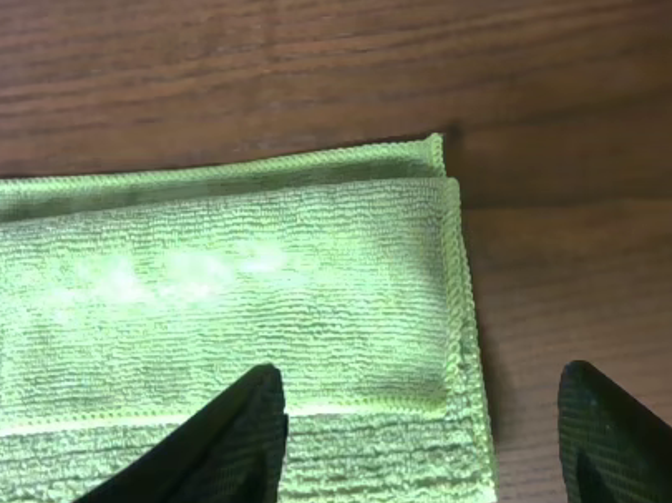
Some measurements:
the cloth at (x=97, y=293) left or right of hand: Left.
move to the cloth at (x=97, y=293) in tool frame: 3.9 inches left, 0.9 inches down, 2.6 inches forward.
